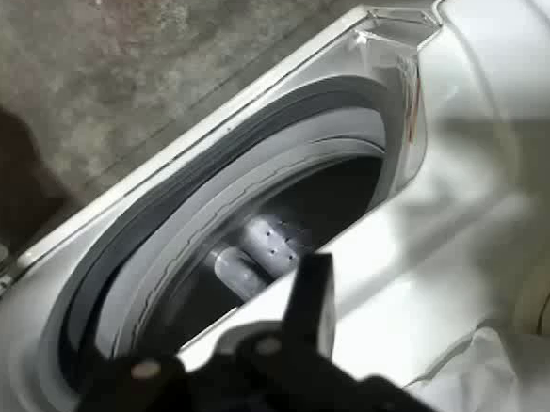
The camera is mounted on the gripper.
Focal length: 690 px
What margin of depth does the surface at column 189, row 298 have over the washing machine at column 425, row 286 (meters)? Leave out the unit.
0.540
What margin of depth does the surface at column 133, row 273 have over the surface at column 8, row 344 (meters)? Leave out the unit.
0.165
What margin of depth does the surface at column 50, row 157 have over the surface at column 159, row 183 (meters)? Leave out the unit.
0.412
